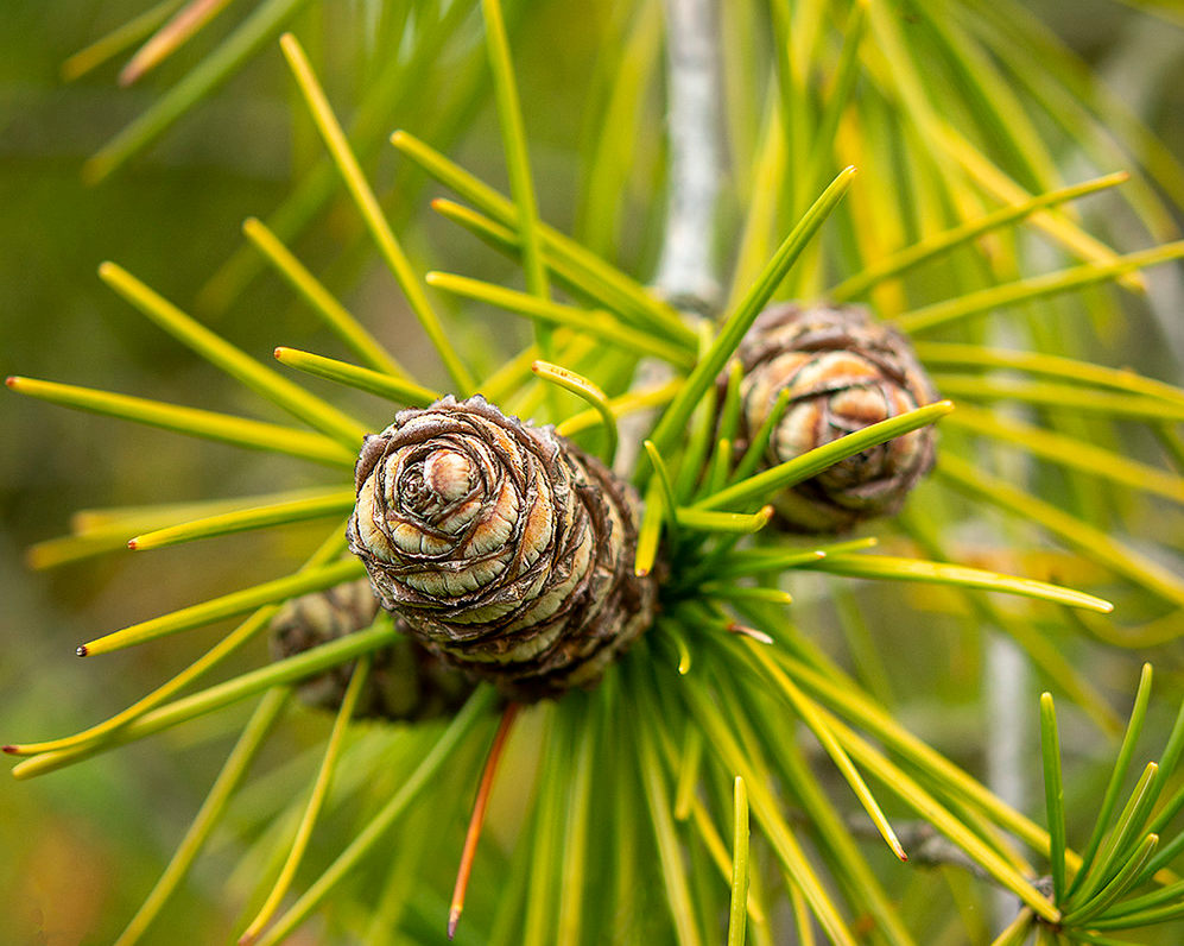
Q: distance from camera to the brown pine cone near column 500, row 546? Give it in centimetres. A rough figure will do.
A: approx. 10 cm
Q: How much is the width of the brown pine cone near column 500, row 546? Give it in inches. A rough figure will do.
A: approx. 1 in
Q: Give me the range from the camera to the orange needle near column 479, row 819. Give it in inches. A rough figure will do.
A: approx. 5 in
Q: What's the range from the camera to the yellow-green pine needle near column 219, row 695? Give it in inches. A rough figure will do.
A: approx. 5 in
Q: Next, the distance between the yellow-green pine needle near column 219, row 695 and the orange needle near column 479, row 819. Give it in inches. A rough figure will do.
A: approx. 1 in
